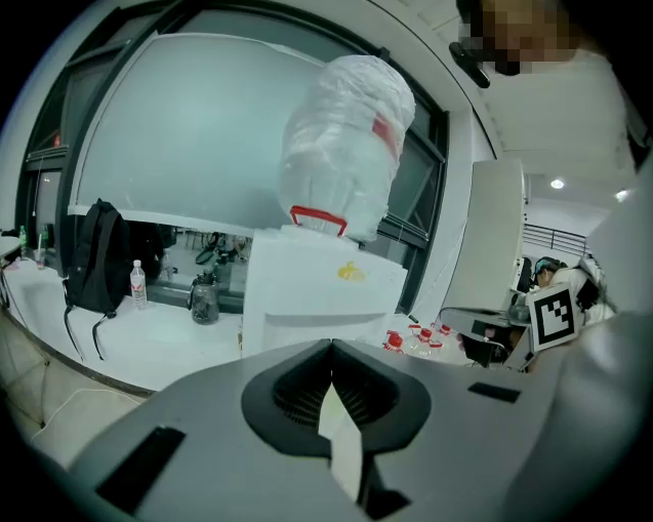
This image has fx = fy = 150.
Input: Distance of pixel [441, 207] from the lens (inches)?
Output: Approximately 45.0 inches.
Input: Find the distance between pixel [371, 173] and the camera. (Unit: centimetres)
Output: Approximately 23.8 centimetres.
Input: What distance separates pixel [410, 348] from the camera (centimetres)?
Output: Approximately 65.4 centimetres.
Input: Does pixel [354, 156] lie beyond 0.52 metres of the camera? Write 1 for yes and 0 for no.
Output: 0
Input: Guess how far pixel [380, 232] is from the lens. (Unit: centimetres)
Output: Approximately 101.8 centimetres.
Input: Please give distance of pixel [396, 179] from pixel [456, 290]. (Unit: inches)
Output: Approximately 39.2 inches.
